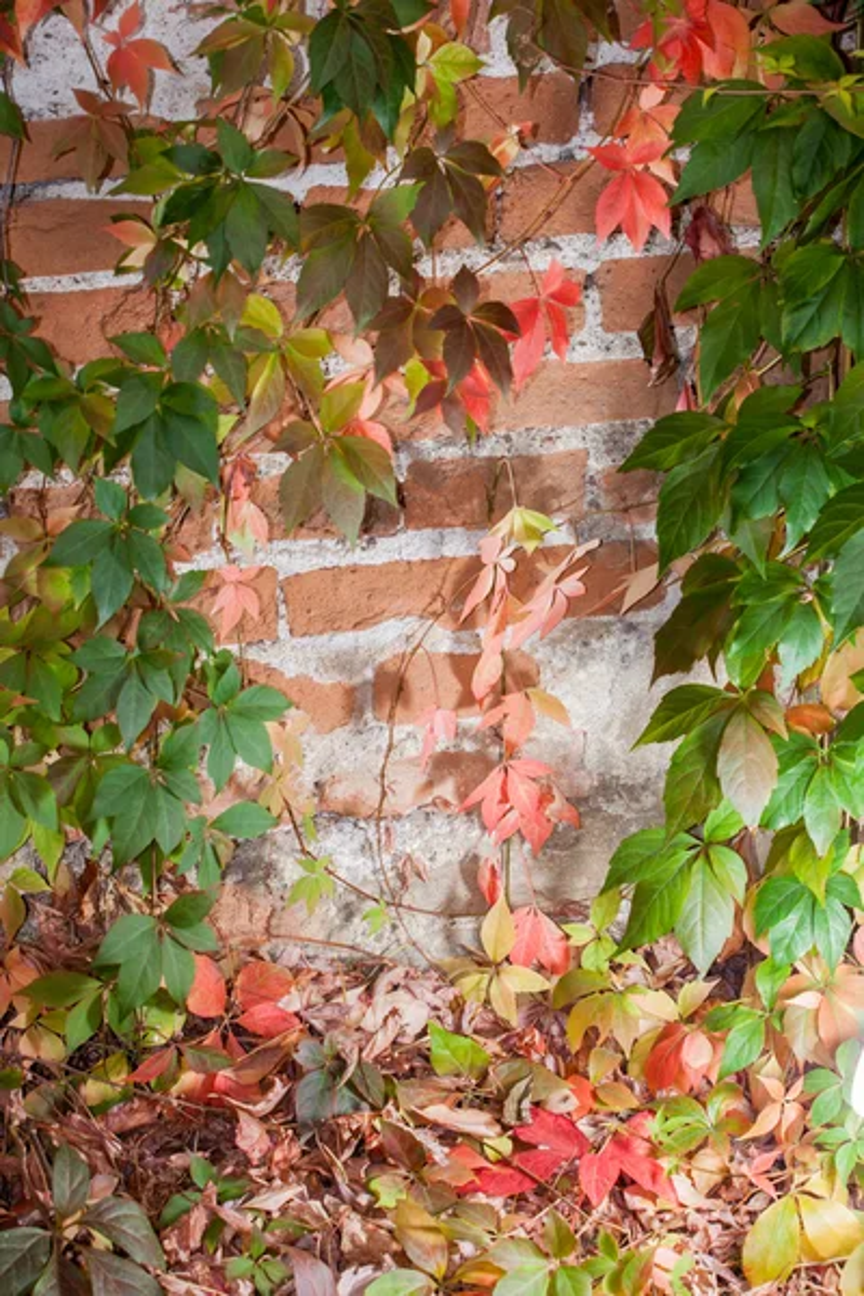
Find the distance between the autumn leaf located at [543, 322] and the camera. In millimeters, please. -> Approx. 1214 millimeters
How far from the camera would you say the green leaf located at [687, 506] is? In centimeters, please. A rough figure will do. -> Approx. 106 centimeters
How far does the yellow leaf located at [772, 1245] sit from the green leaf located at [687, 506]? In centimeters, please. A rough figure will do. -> Approx. 48 centimeters
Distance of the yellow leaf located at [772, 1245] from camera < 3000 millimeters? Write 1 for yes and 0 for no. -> 1
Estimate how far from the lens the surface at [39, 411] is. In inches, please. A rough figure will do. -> Approx. 48 inches
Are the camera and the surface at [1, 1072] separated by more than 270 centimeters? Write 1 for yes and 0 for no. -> 0
